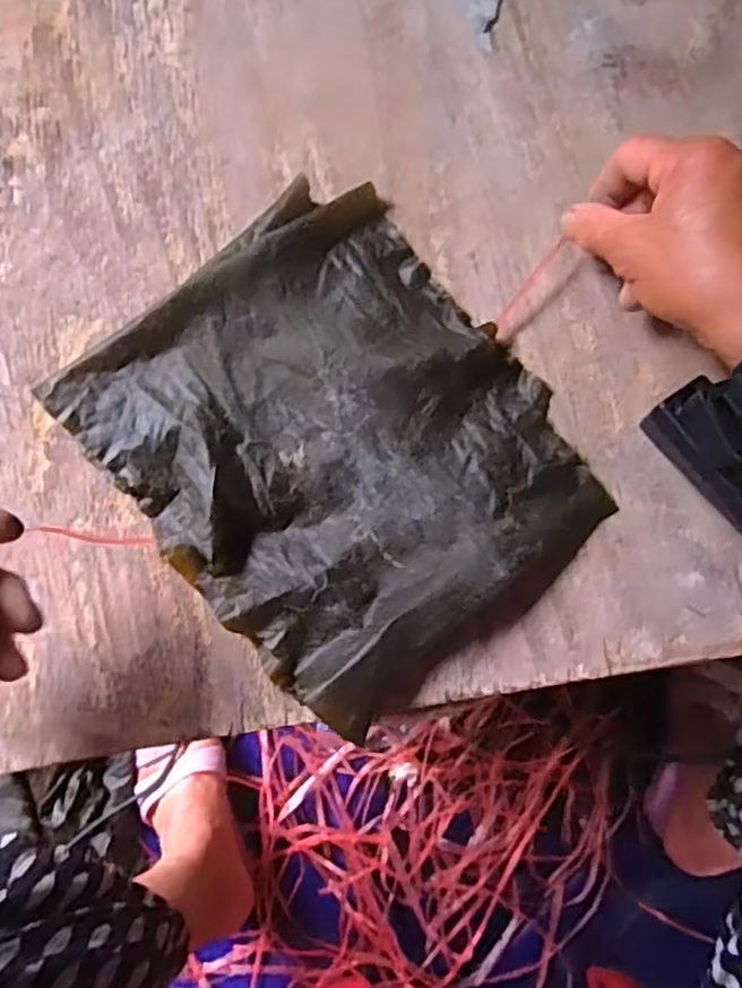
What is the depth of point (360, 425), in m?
0.335
